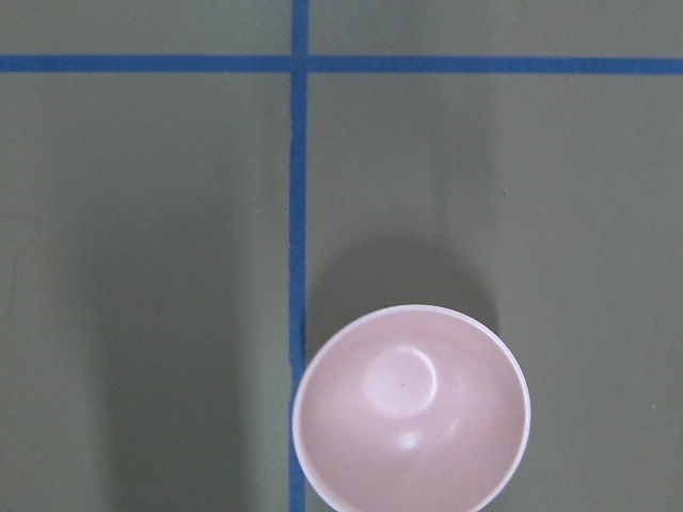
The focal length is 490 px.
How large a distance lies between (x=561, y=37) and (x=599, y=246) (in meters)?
0.130

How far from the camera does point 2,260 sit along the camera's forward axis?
29.5 cm

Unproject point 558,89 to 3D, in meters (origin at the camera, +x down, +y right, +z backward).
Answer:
(-0.101, 0.132, -0.299)

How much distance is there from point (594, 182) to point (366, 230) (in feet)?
0.475

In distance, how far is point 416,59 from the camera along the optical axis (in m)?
0.295

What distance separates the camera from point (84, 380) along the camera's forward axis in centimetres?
30.2

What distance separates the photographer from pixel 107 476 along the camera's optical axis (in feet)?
1.005

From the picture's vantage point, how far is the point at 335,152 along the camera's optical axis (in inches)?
11.71

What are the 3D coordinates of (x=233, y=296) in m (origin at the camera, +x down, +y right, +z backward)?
(0.026, -0.067, -0.302)

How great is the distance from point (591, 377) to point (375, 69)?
0.236 metres

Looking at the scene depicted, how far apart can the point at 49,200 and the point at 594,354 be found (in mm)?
350

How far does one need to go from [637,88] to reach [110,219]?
330mm

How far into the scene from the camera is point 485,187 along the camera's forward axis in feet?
0.993

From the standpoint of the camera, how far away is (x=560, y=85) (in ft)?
0.981

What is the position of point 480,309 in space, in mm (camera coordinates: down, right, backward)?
(35, 87, -309)

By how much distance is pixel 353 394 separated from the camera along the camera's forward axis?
300 mm

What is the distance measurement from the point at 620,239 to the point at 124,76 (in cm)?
31.8

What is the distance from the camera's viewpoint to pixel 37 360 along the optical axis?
300 millimetres
